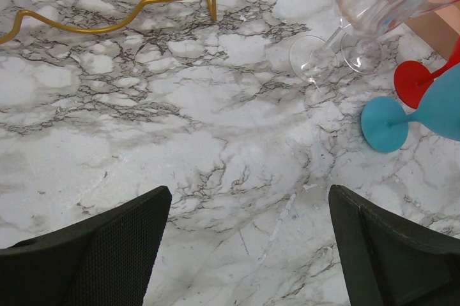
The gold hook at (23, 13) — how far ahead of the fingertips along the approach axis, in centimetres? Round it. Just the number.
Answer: 20
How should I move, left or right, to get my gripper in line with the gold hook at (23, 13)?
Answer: left
